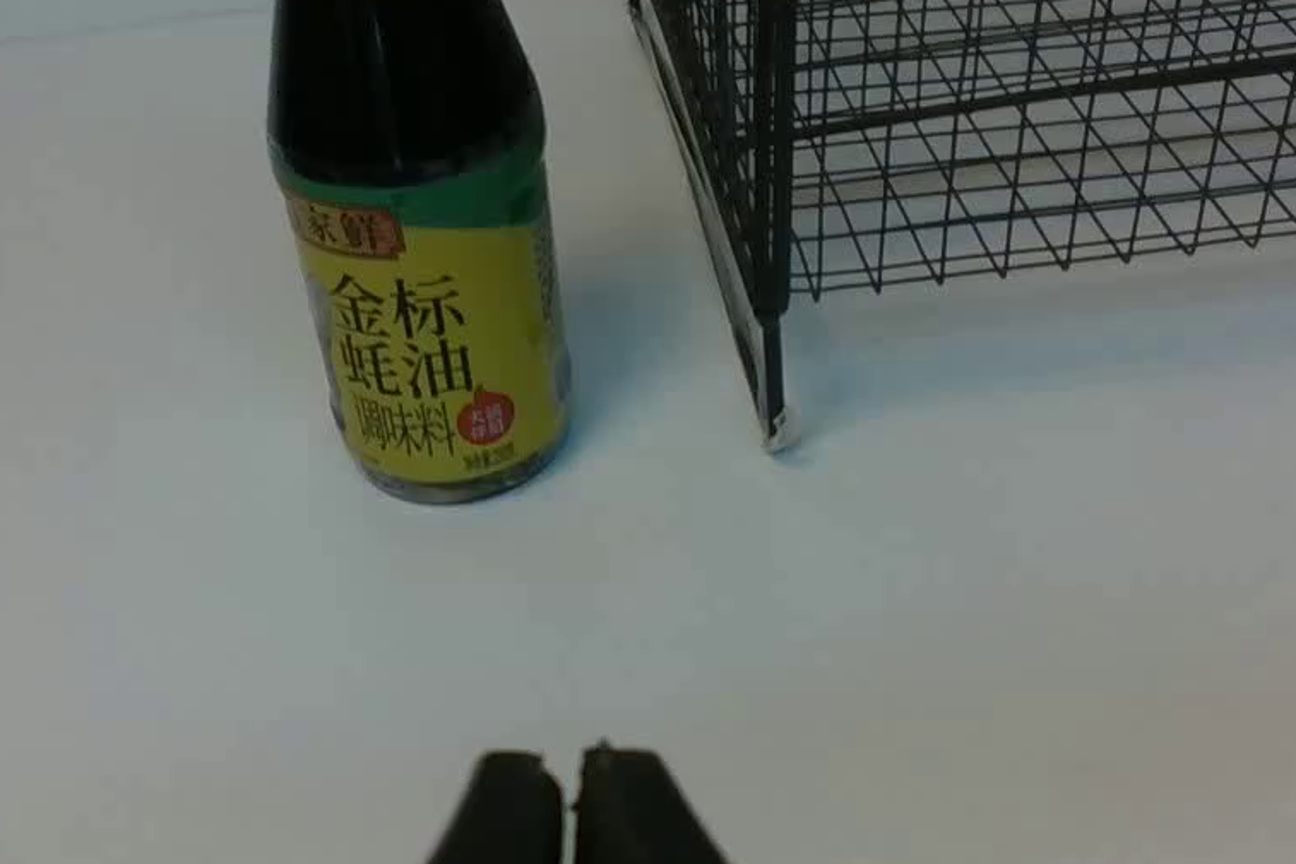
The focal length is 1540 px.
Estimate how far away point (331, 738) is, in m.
0.306
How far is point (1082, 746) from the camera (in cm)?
29.0
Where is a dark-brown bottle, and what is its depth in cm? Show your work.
Position in the image: (415, 238)
Opposite edges: (278, 183), (544, 156)
Size in pixels = sqrt((544 - 278)**2 + (183 - 156)**2) = 267 px
Actual size ~ 5.4 cm
Depth = focal length * actual size / size in pixels = 1540 * 5.4 / 267 = 31.1 cm
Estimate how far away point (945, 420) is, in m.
0.363
